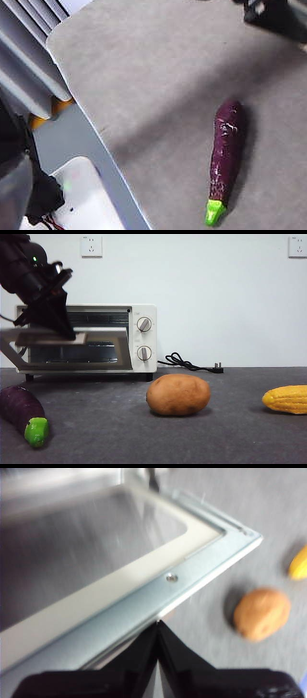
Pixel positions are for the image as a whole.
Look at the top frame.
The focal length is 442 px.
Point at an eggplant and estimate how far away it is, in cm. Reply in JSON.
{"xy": [224, 158], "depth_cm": 55.8}
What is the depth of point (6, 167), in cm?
10.2
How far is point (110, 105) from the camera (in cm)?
72.6
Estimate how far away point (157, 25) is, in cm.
80.9
